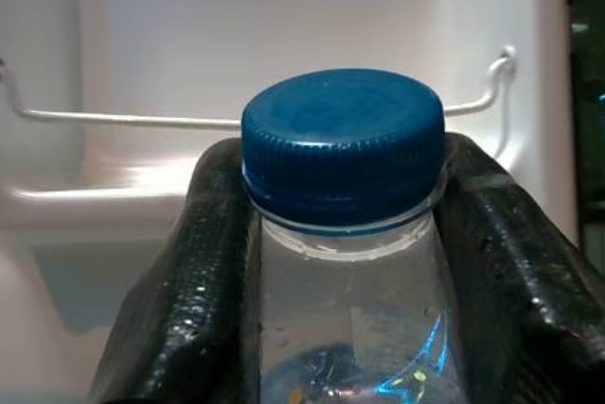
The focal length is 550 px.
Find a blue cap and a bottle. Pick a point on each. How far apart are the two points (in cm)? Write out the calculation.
Blue cap: pixel (341, 143), depth ~ 6.7 cm
Bottle: pixel (311, 129), depth ~ 7.1 cm
Gap in the image plane ~ 0.4 cm
Depth gap = 7.1 - 6.7 = 0.4 cm
Total distance = sqrt(gap in the image plane**2 + depth gap**2) = sqrt(0.4**2 + 0.4**2) = 0.6 cm
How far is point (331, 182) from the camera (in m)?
0.069
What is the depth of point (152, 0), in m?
0.250
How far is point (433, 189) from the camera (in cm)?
7.7
